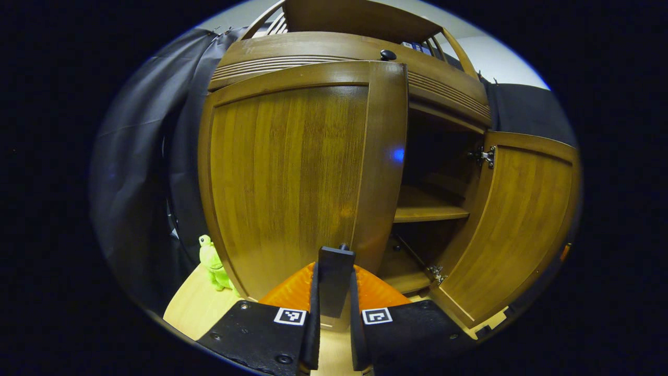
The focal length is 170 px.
The range from the camera to the green plush toy seen at (212, 263) is 33.1 centimeters.
Depth-wise, of the spot at pixel (264, 142) and the spot at pixel (436, 265), the nearer is the spot at pixel (264, 142).
From where the picture was taken, the spot at pixel (355, 107) is about 13.1 centimeters away.
From where the picture was taken, the spot at pixel (227, 219) is about 21.2 centimeters away.
